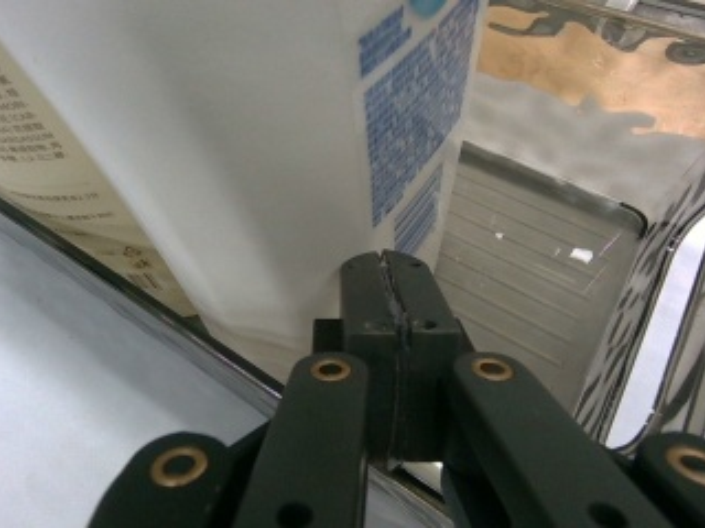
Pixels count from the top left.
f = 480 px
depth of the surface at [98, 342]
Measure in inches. 7.2
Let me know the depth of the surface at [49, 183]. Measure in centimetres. 10.7
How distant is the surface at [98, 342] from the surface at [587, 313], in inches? 7.4
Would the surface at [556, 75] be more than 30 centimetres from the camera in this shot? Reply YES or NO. NO
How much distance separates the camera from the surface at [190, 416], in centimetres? 16.8
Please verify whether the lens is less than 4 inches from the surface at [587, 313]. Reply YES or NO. NO
